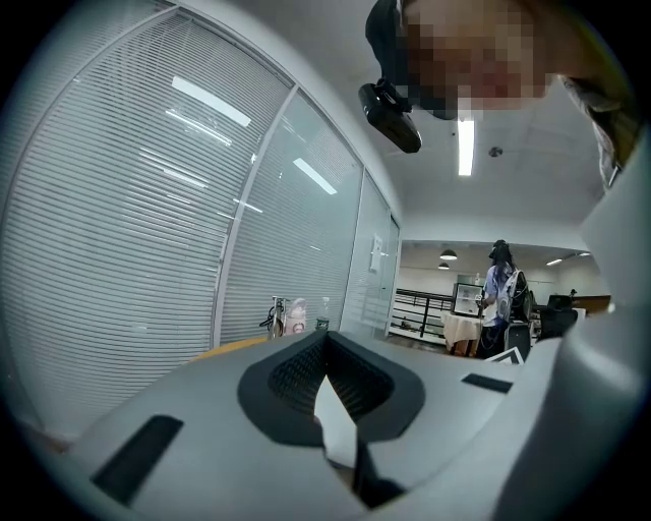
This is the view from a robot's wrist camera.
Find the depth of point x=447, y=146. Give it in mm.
about 1910 mm
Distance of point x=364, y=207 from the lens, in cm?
about 158.7 cm
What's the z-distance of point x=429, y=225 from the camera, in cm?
about 290.1 cm
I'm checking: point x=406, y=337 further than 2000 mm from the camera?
yes
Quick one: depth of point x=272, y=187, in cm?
about 74.4 cm
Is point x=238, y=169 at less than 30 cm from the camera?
no
